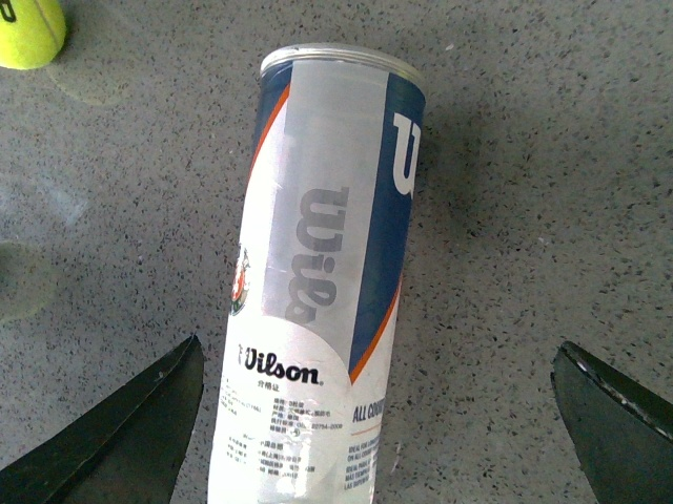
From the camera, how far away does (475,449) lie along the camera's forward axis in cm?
19.9

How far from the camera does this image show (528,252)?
0.196 meters

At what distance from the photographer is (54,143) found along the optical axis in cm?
31.1

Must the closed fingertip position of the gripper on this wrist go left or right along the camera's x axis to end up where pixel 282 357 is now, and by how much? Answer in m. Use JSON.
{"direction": "left", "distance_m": 0.028}

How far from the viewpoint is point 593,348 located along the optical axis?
0.607ft

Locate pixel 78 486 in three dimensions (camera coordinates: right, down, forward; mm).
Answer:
(-38, 33, 60)

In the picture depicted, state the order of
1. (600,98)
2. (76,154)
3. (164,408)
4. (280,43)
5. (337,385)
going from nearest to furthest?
(164,408) < (337,385) < (600,98) < (280,43) < (76,154)

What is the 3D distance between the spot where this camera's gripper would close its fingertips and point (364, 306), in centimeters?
5.7

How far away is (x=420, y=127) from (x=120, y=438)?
0.501 ft

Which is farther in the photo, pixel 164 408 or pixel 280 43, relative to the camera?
pixel 280 43

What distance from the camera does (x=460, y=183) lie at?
8.23 inches

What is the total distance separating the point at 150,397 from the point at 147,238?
0.220 metres

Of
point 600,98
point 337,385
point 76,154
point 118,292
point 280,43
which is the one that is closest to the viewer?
point 337,385

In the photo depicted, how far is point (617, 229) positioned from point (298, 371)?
152 millimetres

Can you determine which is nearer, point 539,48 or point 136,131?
point 539,48

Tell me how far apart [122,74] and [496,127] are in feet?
0.837

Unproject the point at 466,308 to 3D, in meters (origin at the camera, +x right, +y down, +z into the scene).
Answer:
(0.063, 0.025, 0.204)

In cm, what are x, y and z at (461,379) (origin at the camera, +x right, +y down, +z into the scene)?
(6.0, 6.0, 20.3)

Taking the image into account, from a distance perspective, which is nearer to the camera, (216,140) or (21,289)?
(216,140)

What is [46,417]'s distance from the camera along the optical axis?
0.296 meters

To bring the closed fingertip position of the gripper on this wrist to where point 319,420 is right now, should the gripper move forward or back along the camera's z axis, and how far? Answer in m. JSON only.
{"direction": "forward", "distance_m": 0.053}

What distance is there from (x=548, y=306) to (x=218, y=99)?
0.732 ft

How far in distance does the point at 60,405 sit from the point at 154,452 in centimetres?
27.5

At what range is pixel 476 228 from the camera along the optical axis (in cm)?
20.5

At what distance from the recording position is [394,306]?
0.170 m

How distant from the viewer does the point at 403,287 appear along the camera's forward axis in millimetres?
215

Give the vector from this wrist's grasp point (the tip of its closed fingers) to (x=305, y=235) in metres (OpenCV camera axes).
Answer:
(-0.020, -0.030, 0.056)
